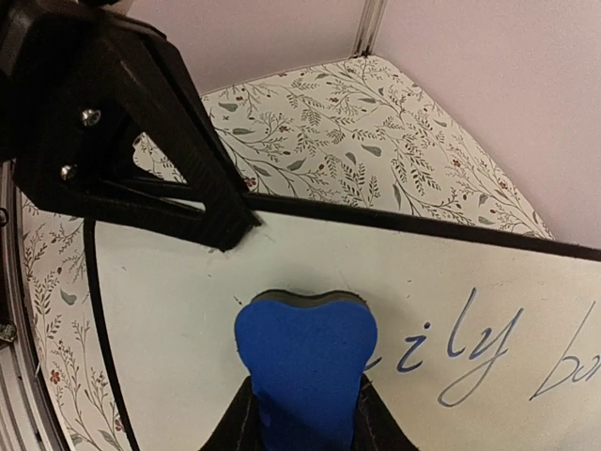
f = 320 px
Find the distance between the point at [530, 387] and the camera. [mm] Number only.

132

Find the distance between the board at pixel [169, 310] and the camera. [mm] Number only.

118

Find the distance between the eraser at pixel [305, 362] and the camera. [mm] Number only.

76

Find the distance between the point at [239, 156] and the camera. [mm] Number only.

412

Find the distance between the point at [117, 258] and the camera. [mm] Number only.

113

